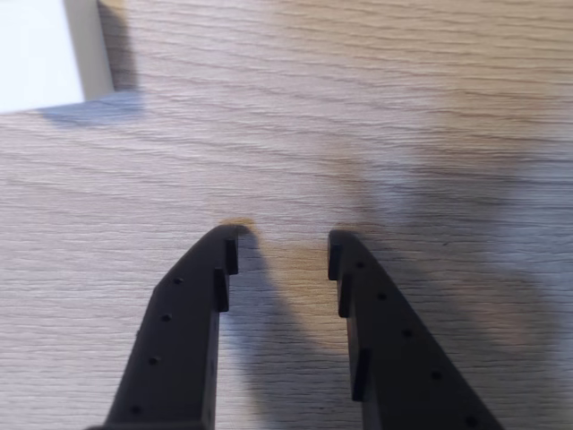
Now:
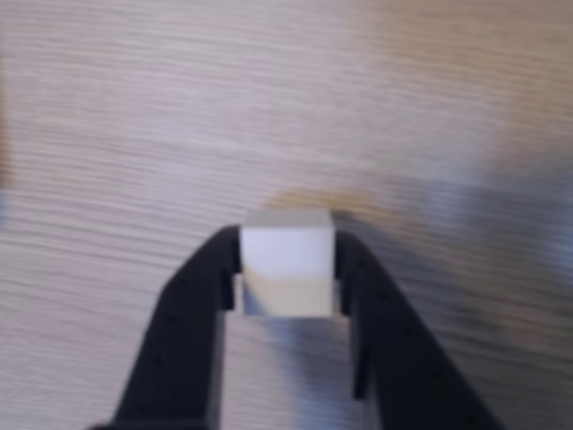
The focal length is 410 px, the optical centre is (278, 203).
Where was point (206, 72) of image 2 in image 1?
out of view
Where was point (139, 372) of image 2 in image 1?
on the gripper
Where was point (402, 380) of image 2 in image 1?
on the gripper
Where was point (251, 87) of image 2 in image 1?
out of view
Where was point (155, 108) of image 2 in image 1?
out of view
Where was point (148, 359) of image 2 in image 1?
on the gripper
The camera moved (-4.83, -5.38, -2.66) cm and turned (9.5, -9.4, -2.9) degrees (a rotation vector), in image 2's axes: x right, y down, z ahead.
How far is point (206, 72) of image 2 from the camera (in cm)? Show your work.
In image 1: out of view, so can't triangulate
Depth by eye ~ 12.5 cm
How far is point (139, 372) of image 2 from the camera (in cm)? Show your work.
In image 1: it moves with the camera, so can't triangulate
Depth by eye ~ 6.8 cm
